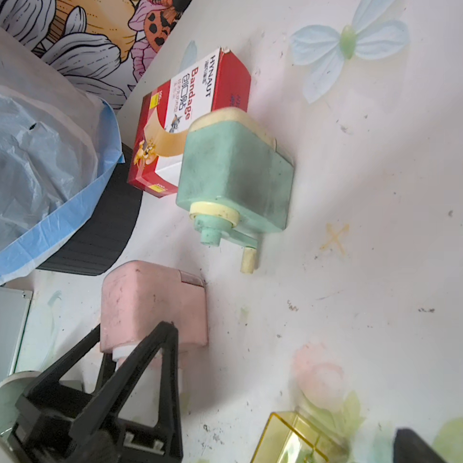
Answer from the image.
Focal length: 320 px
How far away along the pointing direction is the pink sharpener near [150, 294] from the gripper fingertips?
In the gripper's forward direction, the gap from the tips to the pink sharpener near [150, 294] measures 150 mm.

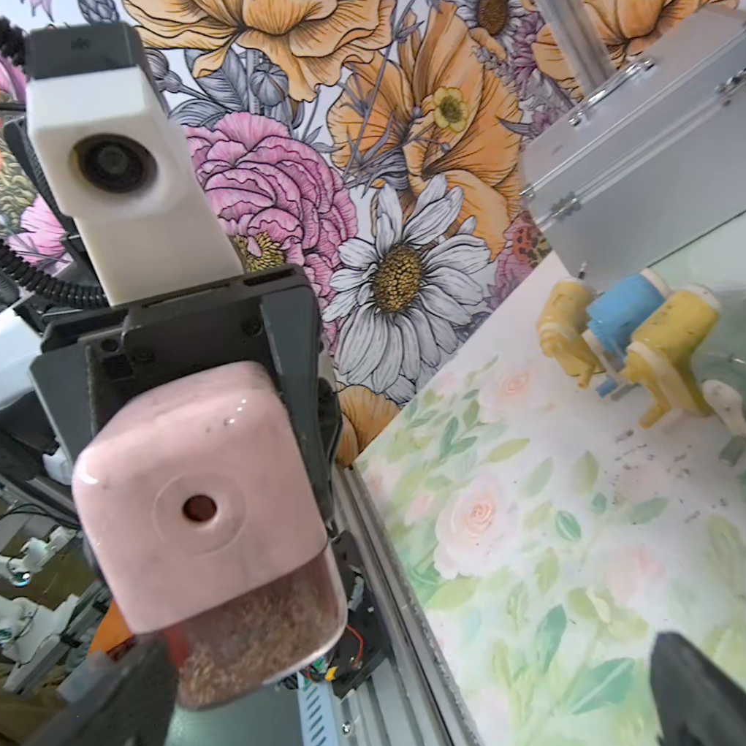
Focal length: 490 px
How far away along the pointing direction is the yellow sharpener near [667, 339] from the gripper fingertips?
In the gripper's forward direction, the gap from the tips to the yellow sharpener near [667, 339] measures 290 mm.

